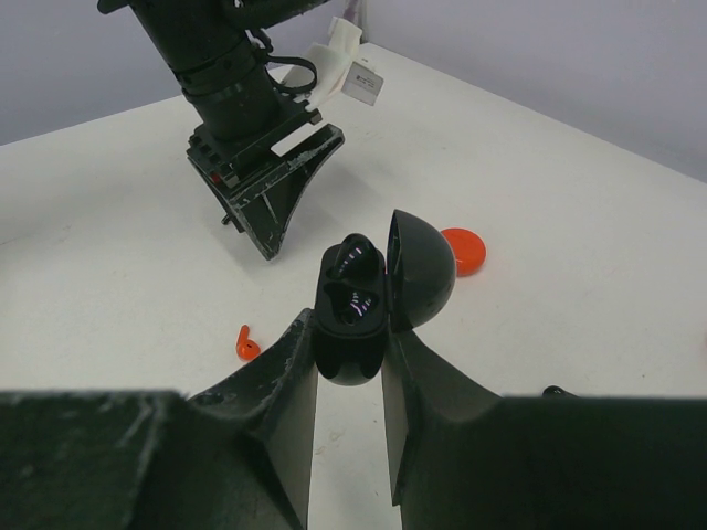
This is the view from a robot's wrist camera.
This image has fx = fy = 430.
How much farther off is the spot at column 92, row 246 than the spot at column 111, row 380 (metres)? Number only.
0.097

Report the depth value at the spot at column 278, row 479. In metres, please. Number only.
0.067

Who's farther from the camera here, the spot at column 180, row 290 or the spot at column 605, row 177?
spot at column 605, row 177

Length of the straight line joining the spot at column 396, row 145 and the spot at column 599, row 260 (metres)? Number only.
0.266

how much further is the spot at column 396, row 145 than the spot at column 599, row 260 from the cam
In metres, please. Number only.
0.142

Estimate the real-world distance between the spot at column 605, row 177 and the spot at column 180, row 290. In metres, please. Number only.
0.466

